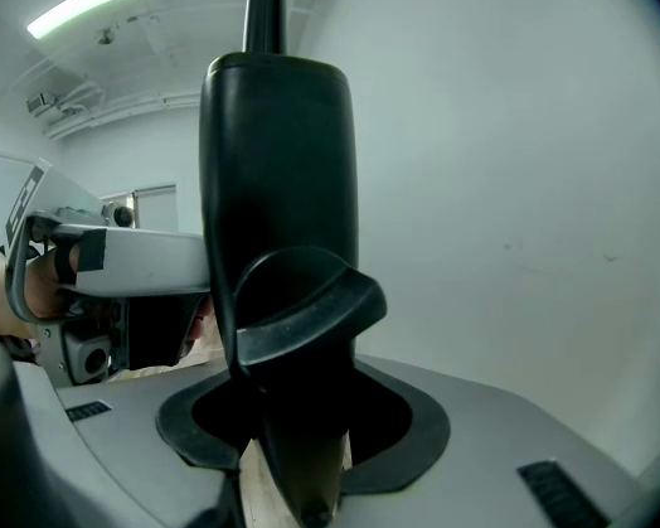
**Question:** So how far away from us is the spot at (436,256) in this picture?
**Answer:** Looks like 46.1 centimeters.

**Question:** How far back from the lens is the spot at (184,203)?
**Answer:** About 192.9 centimeters from the camera.

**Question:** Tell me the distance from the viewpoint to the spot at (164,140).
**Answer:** The spot at (164,140) sits about 166.7 centimeters away.

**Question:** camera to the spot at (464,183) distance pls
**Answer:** Approximately 38.1 centimeters.

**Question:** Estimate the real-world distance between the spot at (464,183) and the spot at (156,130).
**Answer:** Around 325.9 centimeters, point to point.

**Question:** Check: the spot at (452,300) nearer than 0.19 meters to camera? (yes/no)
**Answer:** No.

